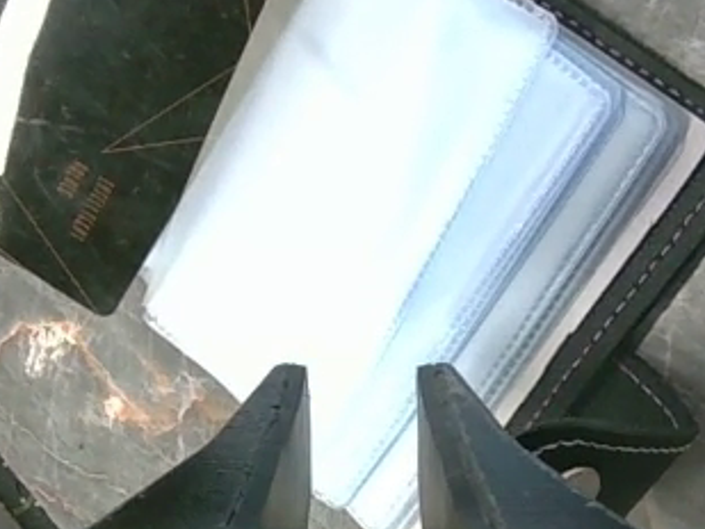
From where the camera sits, does point (220, 448) lie nearer than point (500, 165)?
=> Yes.
Estimate how far from the lens point (21, 347) is. Give it in cm.
=> 27.0 cm.
Can you tell how far point (423, 393) is from the camera? Give it in cm.
=> 13.4 cm.
